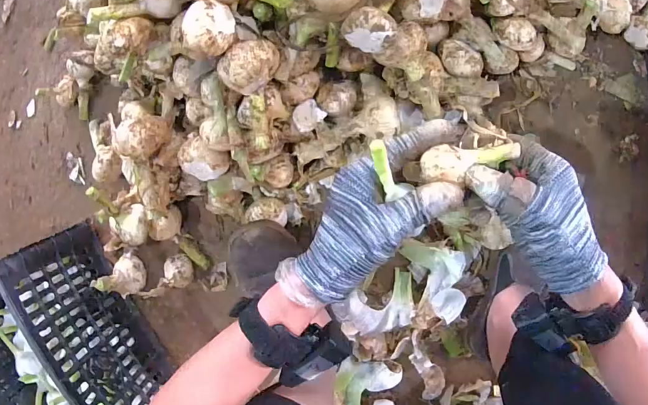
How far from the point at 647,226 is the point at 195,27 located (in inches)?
25.05

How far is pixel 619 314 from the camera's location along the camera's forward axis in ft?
0.734

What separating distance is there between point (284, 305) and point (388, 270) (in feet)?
0.865

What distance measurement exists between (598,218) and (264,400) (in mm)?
514

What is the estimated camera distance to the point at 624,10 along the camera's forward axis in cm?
33.8

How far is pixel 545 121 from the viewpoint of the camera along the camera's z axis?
1.456ft

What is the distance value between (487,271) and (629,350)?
0.874ft

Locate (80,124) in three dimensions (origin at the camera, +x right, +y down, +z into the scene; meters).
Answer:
(-0.407, -0.135, 0.537)

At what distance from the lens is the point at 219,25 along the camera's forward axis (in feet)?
0.987

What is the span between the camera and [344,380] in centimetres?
47.7

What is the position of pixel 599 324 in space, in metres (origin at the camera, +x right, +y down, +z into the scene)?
(0.212, 0.092, 0.231)

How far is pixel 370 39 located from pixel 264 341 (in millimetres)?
266

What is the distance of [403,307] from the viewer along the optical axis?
496 mm

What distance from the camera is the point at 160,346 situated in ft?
1.882

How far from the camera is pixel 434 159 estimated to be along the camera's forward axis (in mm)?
257

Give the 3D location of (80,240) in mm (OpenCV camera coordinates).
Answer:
(-400, 52, 533)

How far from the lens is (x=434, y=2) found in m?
0.336
